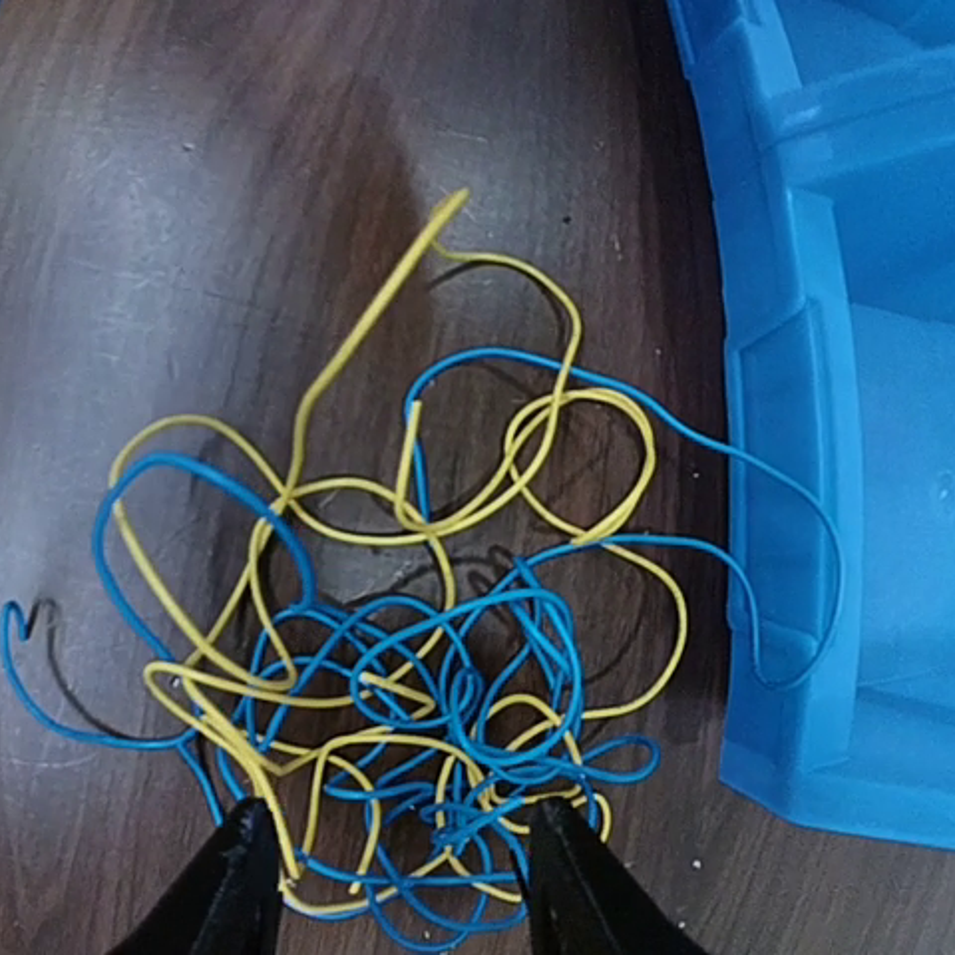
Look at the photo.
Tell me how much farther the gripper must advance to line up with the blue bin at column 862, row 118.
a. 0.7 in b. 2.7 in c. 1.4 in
b. 2.7 in
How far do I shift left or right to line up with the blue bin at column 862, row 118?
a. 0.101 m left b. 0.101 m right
b. 0.101 m right
